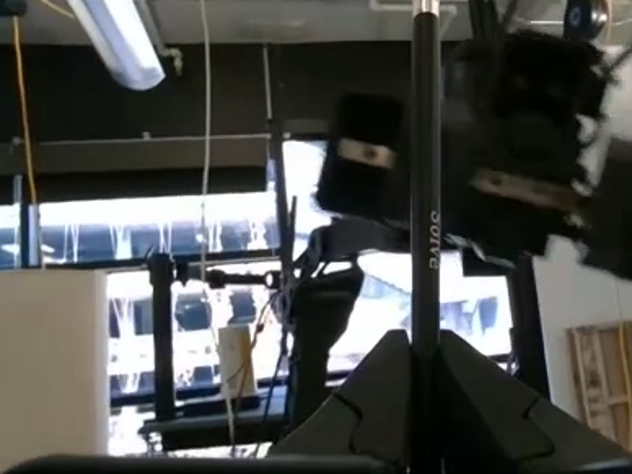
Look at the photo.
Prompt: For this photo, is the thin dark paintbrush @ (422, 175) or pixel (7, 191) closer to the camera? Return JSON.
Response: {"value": "thin dark paintbrush @ (422, 175)"}

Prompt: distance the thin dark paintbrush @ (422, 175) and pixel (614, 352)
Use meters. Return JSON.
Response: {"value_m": 3.88}

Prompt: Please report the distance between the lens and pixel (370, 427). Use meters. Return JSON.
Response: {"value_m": 0.06}

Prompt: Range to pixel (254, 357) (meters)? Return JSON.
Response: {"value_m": 1.64}

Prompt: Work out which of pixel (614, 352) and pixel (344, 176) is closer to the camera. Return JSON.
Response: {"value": "pixel (344, 176)"}

